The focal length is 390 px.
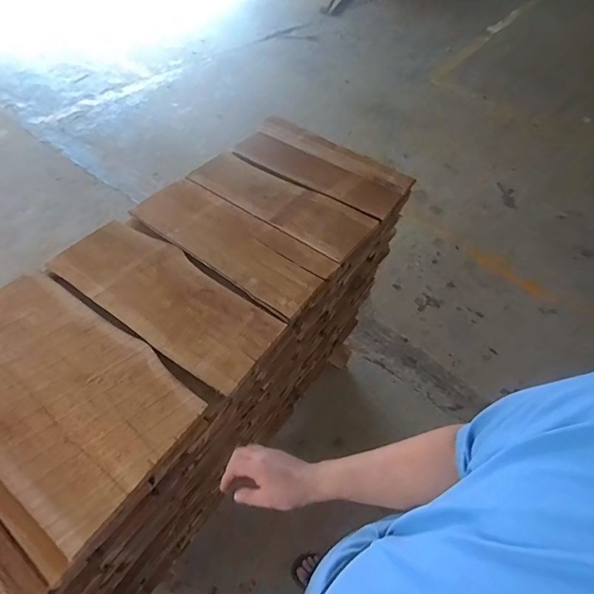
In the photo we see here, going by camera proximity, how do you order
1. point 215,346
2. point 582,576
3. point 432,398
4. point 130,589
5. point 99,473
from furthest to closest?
point 432,398 > point 130,589 > point 215,346 > point 99,473 > point 582,576

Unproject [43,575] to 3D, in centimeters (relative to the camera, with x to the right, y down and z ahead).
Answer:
(-35.7, 39.2, 54.7)

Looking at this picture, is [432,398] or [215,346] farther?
[432,398]

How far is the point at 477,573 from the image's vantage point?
10.07 inches

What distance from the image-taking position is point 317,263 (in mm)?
944

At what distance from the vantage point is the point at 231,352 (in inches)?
30.17

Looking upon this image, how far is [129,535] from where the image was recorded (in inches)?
27.50

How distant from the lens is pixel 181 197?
1067 mm

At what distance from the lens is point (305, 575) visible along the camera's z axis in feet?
4.14

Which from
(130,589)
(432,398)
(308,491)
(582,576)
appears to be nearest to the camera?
(582,576)

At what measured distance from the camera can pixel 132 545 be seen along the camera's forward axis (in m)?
0.74

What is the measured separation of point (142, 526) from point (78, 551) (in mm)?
205

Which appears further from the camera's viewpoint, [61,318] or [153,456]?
[61,318]

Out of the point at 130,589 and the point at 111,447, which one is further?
the point at 130,589

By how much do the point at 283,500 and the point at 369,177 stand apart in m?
0.93

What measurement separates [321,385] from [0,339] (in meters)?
1.18

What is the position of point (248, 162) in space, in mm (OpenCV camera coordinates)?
(-150, -417, 1204)

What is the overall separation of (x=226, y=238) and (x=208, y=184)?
27.4 cm

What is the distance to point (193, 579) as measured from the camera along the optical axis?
127.0 cm

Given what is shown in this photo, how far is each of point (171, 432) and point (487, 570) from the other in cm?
53.5

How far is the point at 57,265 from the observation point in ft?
2.90

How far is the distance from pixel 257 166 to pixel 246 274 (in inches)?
17.80

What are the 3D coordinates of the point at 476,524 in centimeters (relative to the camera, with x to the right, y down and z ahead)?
(12.9, 16.3, 27.9)
